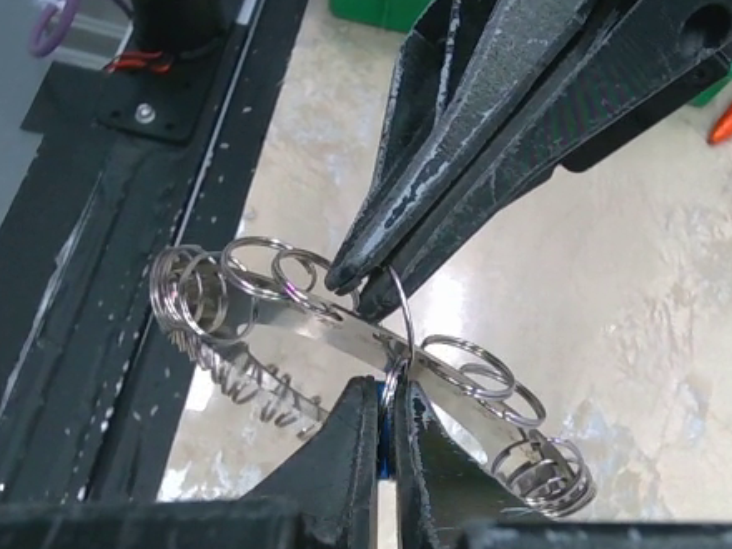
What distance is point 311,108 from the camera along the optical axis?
0.529 metres

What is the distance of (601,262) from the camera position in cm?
49.6

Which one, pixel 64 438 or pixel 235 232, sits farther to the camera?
pixel 235 232

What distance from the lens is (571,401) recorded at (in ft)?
1.454

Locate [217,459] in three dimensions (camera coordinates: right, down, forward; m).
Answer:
(-0.092, 0.115, 0.403)

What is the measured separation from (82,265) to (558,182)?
35.9 centimetres

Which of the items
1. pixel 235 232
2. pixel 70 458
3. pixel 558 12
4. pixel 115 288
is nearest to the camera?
pixel 558 12

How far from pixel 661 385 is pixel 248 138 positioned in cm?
35.6

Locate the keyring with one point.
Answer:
[265, 296]

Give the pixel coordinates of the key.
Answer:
[346,333]

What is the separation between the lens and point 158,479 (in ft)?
1.293

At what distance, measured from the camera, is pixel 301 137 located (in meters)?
0.516

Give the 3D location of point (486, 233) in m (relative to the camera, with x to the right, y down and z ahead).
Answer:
(0.091, -0.030, 0.495)

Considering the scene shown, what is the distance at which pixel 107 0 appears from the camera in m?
0.539

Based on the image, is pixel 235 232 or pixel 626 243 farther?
pixel 626 243

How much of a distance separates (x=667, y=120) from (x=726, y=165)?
6.3 centimetres

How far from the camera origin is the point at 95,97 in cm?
50.2

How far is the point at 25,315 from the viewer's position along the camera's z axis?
1.385 ft

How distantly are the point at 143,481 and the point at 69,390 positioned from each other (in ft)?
0.244
